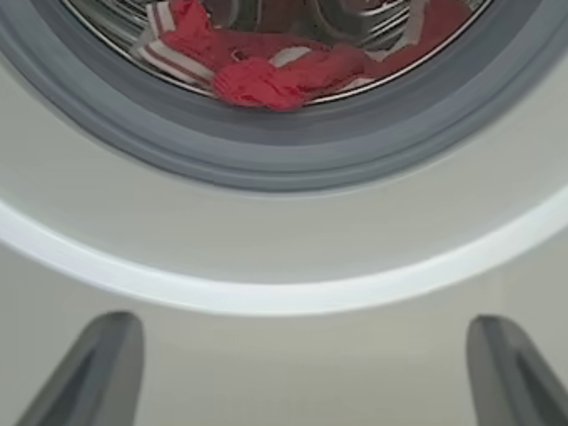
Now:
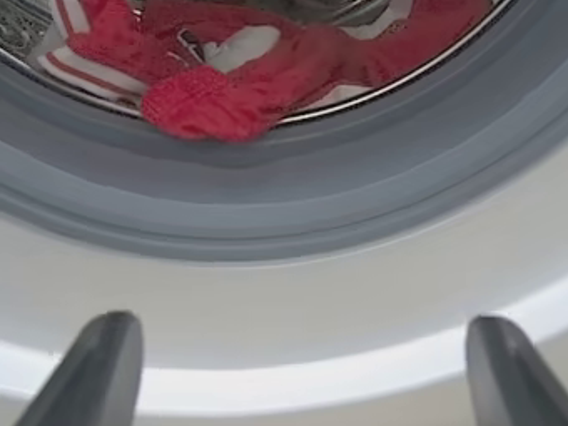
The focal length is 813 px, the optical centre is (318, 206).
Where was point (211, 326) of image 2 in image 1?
[256, 243]
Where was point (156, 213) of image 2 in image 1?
[223, 152]
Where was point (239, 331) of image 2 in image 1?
[281, 253]
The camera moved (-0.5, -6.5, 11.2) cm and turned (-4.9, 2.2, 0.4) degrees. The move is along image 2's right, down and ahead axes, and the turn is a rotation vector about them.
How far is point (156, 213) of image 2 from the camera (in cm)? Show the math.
In image 1: (223, 152)
Lens distortion: small
With the camera's turn undone = (223, 152) rotated by (4.9, -2.2, -0.4) degrees = (190, 82)
Parallax in y = 82 − 213 = -131 px
Pixels from centre = 82 − 206 = -124 px
Depth = (focal length × move down − pixels from centre × move ahead) / parallax = (813 × (-6.5) − (-124) × 11.2) / (-131) = (-5284.5 − (-1388.8)) / (-131) = -3895.7 / (-131) = 29.7 cm
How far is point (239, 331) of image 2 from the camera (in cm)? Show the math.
In image 1: (281, 253)
Lens distortion: small
With the camera's turn undone = (281, 253) rotated by (4.9, -2.2, -0.4) degrees = (250, 184)
Parallax in y = 184 − 331 = -147 px
Pixels from centre = 184 − 206 = -22 px
Depth = (focal length × move down − pixels from centre × move ahead) / parallax = (813 × (-6.5) − (-22) × 11.2) / (-147) = (-5284.5 − (-246.4)) / (-147) = -5038.1 / (-147) = 34.3 cm
